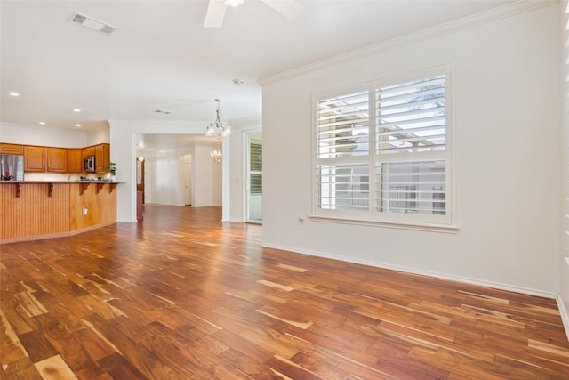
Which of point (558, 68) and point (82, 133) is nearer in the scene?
point (558, 68)

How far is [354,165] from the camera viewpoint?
3617 millimetres

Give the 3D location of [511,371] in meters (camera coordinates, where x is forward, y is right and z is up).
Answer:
(1.56, 1.21, -0.97)

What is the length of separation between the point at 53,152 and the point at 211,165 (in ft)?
17.2

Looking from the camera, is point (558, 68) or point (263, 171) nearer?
point (558, 68)

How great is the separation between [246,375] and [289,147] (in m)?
3.13

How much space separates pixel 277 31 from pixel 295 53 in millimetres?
563

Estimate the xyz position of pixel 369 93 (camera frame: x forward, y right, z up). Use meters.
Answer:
(3.47, 1.00, 1.14)

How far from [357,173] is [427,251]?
3.80 feet

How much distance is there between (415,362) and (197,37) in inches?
137

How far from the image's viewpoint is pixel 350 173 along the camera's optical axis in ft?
12.0

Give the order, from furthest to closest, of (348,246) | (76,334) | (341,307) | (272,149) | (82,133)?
(82,133) > (272,149) > (348,246) > (341,307) > (76,334)

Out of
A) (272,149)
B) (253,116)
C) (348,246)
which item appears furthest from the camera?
(253,116)

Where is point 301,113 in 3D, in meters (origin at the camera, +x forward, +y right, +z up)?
(4.07, 0.24, 1.06)

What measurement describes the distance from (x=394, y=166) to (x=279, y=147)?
1.70 m

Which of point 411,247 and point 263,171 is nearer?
point 411,247

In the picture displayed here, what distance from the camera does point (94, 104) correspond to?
5.85m

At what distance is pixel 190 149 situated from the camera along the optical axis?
39.3ft

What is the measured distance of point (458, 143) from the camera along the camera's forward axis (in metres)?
2.91

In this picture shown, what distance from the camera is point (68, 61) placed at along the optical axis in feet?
12.4

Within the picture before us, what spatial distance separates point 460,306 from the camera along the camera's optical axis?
2.37 metres

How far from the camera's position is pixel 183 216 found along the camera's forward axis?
338 inches

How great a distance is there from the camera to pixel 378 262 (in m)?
3.45
